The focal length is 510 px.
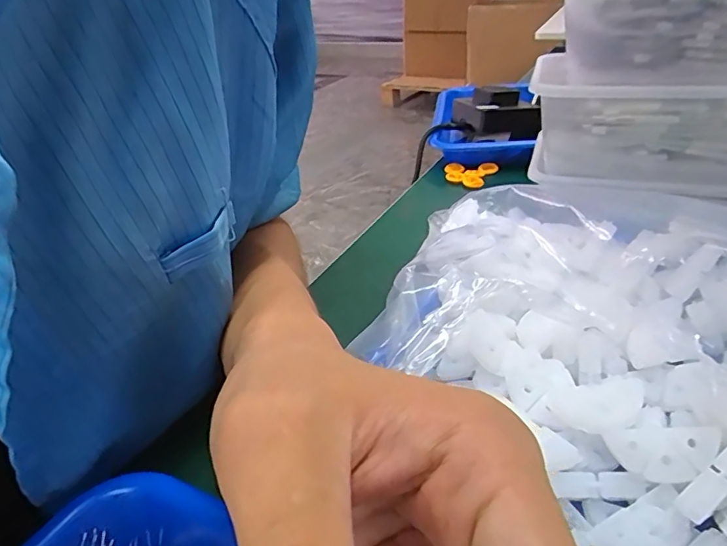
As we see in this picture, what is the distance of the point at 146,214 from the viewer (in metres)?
0.186

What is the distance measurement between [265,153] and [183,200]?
0.227 feet

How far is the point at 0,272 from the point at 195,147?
0.077 m

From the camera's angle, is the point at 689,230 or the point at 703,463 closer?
the point at 703,463

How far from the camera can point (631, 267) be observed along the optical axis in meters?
0.263

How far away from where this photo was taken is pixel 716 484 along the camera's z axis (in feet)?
0.590

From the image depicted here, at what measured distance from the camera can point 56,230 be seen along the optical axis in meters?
0.168

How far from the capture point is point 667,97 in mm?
291

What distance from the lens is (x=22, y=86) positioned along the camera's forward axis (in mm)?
154

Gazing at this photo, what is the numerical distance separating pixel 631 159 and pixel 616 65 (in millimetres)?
60

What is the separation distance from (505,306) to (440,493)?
176mm

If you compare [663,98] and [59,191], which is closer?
[59,191]

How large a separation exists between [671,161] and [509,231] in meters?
0.107

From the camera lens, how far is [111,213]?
6.98 inches

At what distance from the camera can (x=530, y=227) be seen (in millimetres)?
311

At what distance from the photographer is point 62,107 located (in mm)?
162

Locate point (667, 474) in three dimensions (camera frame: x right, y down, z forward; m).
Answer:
(0.114, 0.076, 0.192)

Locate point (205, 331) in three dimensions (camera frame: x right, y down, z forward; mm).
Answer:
(-70, 26, 226)

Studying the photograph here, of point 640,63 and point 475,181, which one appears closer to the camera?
point 640,63

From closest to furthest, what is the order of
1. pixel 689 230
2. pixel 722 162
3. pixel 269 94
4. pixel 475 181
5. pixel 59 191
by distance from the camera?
1. pixel 59 191
2. pixel 269 94
3. pixel 689 230
4. pixel 722 162
5. pixel 475 181

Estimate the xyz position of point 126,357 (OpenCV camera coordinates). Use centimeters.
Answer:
(-9.2, 3.3, 19.9)

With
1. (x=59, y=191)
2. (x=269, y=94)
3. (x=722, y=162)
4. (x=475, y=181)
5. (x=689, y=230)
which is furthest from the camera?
(x=475, y=181)

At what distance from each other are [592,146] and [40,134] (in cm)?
29.9
